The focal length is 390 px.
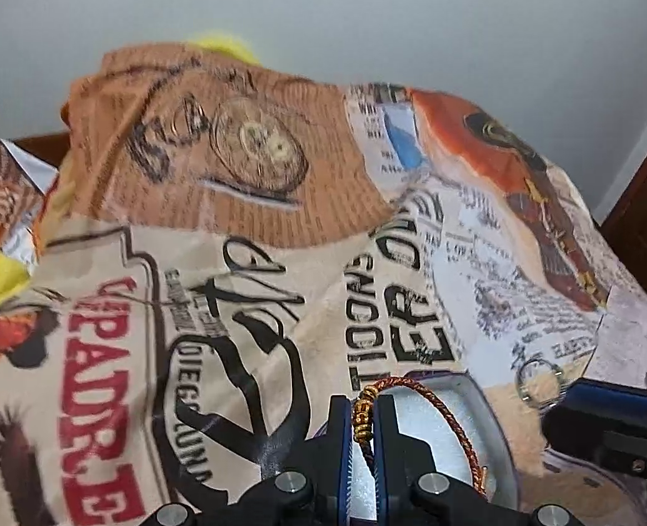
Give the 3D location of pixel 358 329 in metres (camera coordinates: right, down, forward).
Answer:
(0.021, 0.039, 0.225)

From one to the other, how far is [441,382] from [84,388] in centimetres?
17.8

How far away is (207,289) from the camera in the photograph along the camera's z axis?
0.27m

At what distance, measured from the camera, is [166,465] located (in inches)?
5.70

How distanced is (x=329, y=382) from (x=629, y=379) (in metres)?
0.22

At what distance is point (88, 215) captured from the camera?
306 millimetres

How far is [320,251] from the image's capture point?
1.176 ft

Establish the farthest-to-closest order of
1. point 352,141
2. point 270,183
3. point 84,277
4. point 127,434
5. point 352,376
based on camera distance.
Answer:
point 352,141, point 270,183, point 84,277, point 352,376, point 127,434

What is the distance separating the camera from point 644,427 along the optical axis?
0.251 feet

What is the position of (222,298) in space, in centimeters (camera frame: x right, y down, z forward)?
(-7.0, 2.3, 26.0)

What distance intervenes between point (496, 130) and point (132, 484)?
2.197 feet

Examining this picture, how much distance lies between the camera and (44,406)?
0.448 feet

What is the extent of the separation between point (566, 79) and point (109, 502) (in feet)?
5.89

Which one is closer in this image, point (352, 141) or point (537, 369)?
point (537, 369)

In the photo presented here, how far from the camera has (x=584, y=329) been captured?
9.50 inches

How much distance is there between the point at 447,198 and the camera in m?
0.36

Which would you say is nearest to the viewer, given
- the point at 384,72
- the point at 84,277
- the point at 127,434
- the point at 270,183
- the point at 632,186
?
the point at 127,434

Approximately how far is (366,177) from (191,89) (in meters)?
0.24

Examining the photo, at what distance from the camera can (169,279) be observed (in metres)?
0.32

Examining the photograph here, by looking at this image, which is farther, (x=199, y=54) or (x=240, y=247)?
(x=199, y=54)

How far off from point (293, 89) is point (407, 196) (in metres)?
0.30

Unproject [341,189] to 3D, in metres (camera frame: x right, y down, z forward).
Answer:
(0.021, -0.089, 0.459)

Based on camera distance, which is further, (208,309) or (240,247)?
(240,247)
